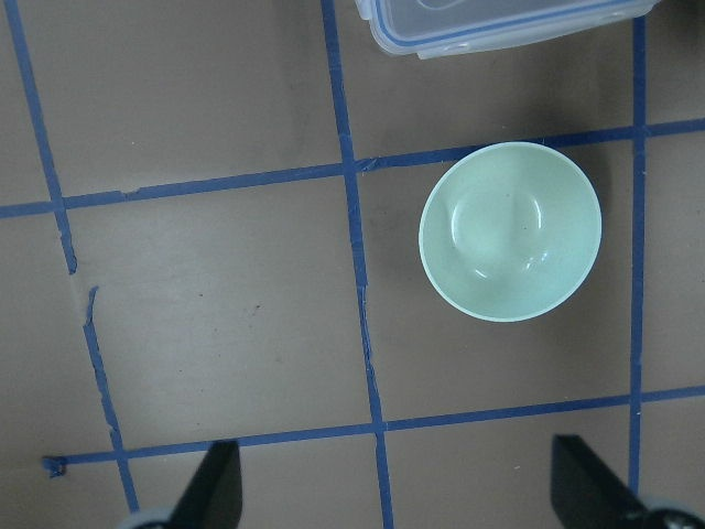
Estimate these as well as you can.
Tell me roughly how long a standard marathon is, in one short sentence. A standard marathon is about 42.2 kilometres long.
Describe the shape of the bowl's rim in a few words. Round, like a circle
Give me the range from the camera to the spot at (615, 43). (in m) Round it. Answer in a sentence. The depth is 0.40 meters.
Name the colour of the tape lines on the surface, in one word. Blue
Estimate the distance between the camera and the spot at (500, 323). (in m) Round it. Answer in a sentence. It's roughly 0.46 meters from the lens.
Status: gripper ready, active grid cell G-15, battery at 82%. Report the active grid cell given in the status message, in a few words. Grid cell G-15
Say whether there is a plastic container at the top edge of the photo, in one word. Yes
